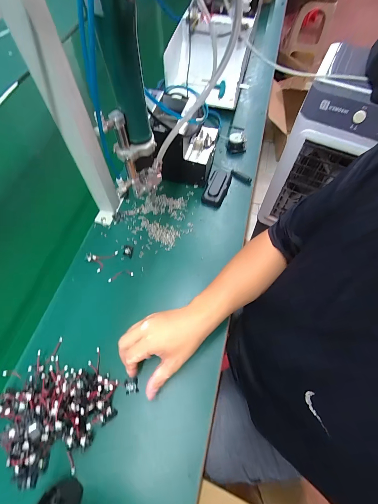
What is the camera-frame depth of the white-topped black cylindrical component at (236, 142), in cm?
70.5
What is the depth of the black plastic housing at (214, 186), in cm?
63.0
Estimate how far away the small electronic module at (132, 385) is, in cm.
42.3
